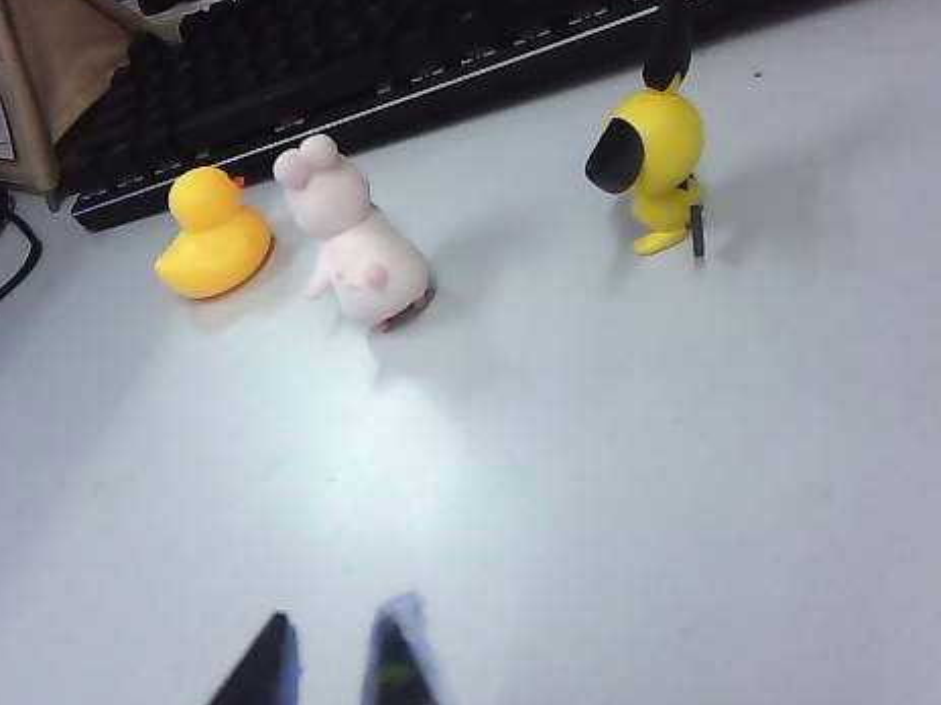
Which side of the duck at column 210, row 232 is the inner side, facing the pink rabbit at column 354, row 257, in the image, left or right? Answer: Right.
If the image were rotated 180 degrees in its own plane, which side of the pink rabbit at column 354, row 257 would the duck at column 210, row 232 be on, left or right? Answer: Right.
